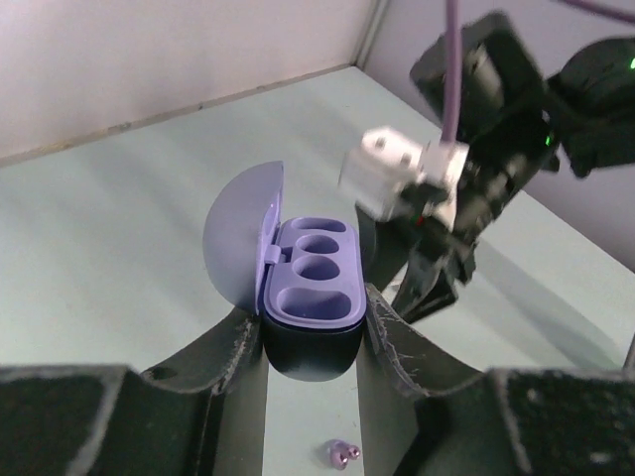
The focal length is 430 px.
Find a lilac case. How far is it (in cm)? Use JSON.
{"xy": [286, 273], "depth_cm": 11.5}
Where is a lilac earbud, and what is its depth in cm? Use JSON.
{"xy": [338, 450], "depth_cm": 5.8}
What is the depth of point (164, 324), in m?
0.435
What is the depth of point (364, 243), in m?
0.326
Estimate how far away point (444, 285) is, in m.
0.317
